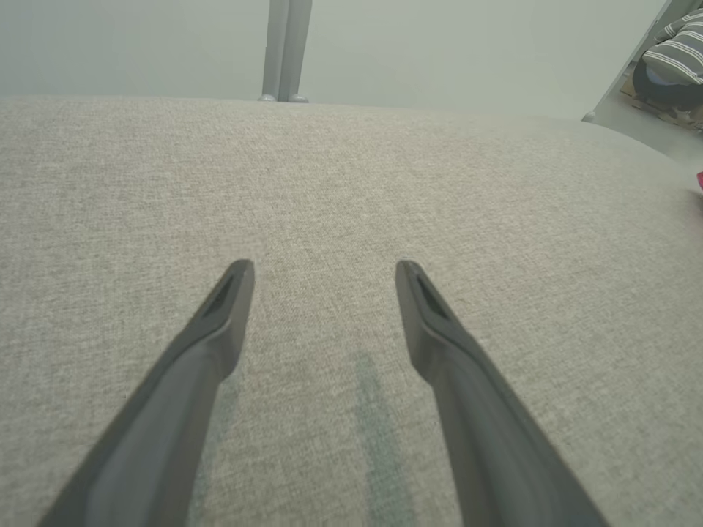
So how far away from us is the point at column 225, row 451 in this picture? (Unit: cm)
The point at column 225, row 451 is at a depth of 9 centimeters.

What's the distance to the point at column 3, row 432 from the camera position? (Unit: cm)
Measured from the camera, the point at column 3, row 432 is 8 centimeters away.

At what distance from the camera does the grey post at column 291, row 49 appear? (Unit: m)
The grey post at column 291, row 49 has a depth from the camera of 0.53 meters.

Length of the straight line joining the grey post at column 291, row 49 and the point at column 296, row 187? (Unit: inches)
The real-world distance between the grey post at column 291, row 49 and the point at column 296, row 187 is approximately 18 inches.

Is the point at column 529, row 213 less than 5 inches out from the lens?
No.

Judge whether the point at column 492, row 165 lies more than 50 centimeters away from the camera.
No.

